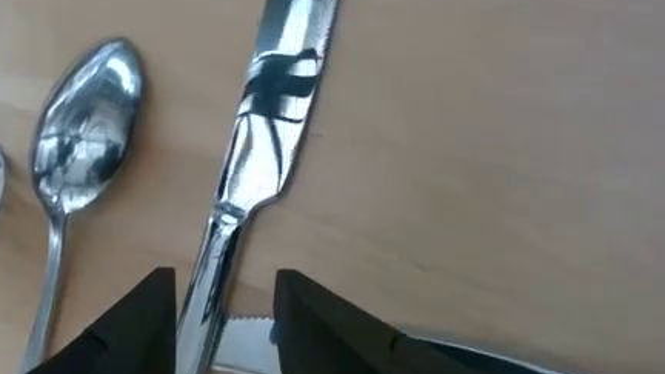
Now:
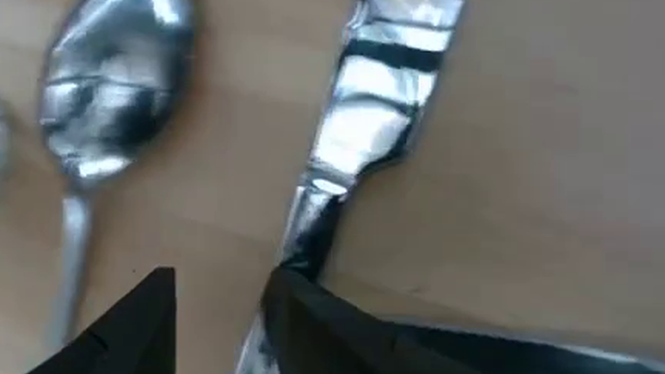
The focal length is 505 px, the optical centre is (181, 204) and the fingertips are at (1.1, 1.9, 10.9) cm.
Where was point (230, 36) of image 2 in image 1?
[166, 107]
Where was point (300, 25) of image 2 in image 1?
[213, 101]
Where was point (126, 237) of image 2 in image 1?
[93, 257]
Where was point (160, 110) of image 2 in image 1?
[118, 160]
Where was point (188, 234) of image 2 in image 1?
[136, 255]
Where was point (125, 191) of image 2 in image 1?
[91, 223]
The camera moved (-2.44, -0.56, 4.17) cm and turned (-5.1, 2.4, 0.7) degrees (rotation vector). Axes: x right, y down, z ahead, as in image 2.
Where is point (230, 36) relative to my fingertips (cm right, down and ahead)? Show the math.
Same point in image 1: (166, 107)
Lens distortion: small
Corrected for the turn = (166, 107) rotated by (5.1, -2.4, -0.7) degrees = (143, 60)
Shift in x = 143 - 230 = -87 px
Pixels from centre = 143 - 181 = -38 px
Depth = (focal length × move right - pixels from centre × move ahead) / shift = (505 × (-2.44) - (-38) × 4.17) / (-87) = (-1232.2 - (-158.46)) / (-87) = -1073.74 / (-87) = 12.3 cm
Right of the camera = (x - centre x) × depth / focal length = (230 - 181) × 12.3 / 505 = 1.2 cm
Down from the camera = (y - centre y) × depth / focal length = (36 - 204) × 12.3 / 505 = -4.1 cm
From the fingertips = (right, down, depth) - fingertips = (1.2, -4.1, 12.3) - (1.1, 1.9, 10.9) = (0.1, -6.0, 1.4) cm
If I closed now, would that point be between the fingertips? no
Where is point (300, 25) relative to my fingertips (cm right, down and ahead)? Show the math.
Same point in image 1: (213, 101)
Lens distortion: small
Corrected for the turn = (213, 101) rotated by (5.1, -2.4, -0.7) degrees = (191, 53)
Shift in x = 191 - 300 = -109 px
Pixels from centre = 191 - 181 = 10 px
Depth = (focal length × move right - pixels from centre × move ahead) / shift = (505 × (-2.44) - 10 × 4.17) / (-109) = (-1232.2 - 41.7) / (-109) = -1273.9 / (-109) = 11.7 cm
Right of the camera = (x - centre x) × depth / focal length = (300 - 181) × 11.7 / 505 = 2.8 cm
Down from the camera = (y - centre y) × depth / focal length = (25 - 204) × 11.7 / 505 = -4.1 cm
From the fingertips = (right, down, depth) - fingertips = (2.8, -4.1, 11.7) - (1.1, 1.9, 10.9) = (1.7, -6.0, 0.8) cm
If I closed now, would that point be between the fingertips? no
